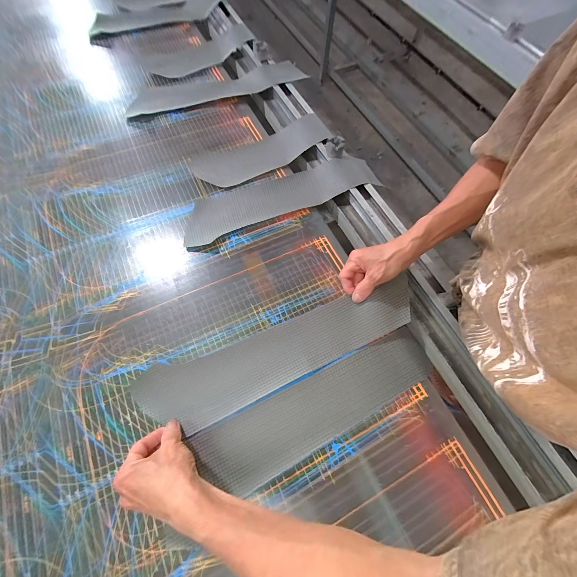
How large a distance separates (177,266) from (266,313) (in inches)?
7.40

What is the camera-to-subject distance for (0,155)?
55.3cm

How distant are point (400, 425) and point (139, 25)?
128.4cm

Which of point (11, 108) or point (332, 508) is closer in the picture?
point (332, 508)

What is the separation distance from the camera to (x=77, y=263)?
0.459 metres

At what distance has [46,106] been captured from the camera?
61.6cm

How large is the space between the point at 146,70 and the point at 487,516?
1202 millimetres

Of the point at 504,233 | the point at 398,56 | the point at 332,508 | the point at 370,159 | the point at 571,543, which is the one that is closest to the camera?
the point at 571,543

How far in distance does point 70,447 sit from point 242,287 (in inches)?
13.11

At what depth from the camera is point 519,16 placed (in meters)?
0.994

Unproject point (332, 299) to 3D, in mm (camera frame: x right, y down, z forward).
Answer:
(80, 20, 458)

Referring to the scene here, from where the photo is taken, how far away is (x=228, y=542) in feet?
0.726

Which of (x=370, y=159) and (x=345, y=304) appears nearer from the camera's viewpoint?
(x=345, y=304)

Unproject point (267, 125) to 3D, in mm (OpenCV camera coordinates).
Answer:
(-57, -432, 662)

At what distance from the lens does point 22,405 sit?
366 millimetres

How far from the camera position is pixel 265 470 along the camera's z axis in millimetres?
347

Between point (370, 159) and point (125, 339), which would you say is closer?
point (125, 339)

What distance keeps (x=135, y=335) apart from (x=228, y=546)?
1.036 ft

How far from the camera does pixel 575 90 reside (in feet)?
0.663

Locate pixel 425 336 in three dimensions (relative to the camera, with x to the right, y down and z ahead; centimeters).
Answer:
(24.4, 8.5, 44.6)

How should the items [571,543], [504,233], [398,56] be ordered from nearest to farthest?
[571,543]
[504,233]
[398,56]

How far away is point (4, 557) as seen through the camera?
30.3cm

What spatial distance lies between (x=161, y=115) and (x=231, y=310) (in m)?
0.543
